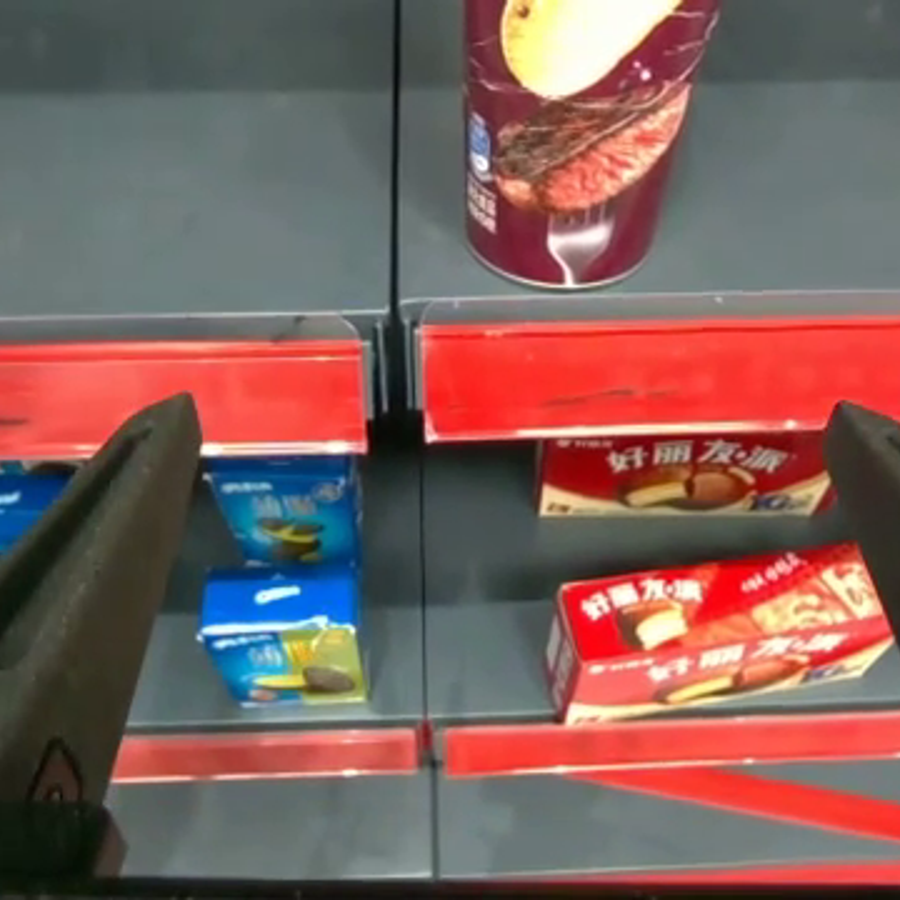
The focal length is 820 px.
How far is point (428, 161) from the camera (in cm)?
30.5
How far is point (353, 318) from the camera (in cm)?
26.4
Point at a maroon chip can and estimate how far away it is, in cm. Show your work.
Location: (583, 138)
Endpoints: (468, 144), (676, 144)
Span in pixels = 676 - 468 = 208 px
Real span: about 5.9 cm
Distance = focal length * real span / span in pixels = 820 * 5.9 / 208 = 23.3 cm
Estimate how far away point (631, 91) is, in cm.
21.3
